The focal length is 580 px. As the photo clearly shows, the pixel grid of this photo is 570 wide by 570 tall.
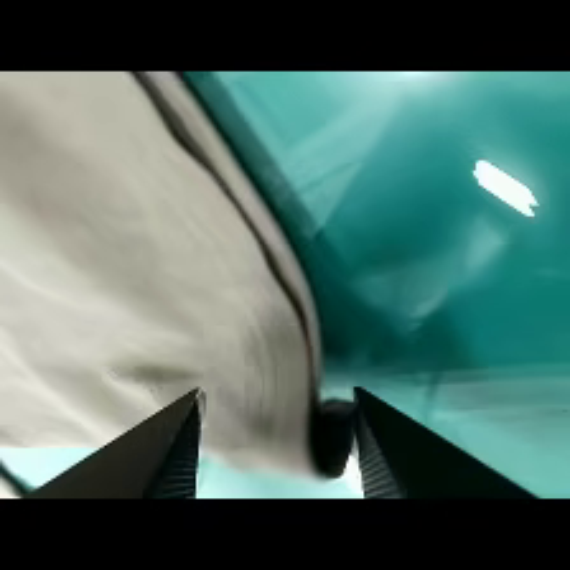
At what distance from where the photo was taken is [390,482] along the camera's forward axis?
12.0 cm

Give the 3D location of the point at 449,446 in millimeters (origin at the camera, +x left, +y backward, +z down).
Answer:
(-44, -126, 28)

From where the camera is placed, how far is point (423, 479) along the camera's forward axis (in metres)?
0.12

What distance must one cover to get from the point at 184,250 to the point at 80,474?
67mm

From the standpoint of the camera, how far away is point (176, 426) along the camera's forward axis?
0.14 m

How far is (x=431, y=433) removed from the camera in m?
0.14

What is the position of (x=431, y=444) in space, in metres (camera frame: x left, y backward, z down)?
(-0.040, -0.127, 0.028)

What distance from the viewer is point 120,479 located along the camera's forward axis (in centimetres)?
11.0

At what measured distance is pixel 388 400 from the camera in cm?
16.2

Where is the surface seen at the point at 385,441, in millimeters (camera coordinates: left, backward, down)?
(-32, -135, 29)

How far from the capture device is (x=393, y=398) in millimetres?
163

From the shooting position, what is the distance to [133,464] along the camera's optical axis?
116 mm

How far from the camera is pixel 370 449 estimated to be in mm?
137
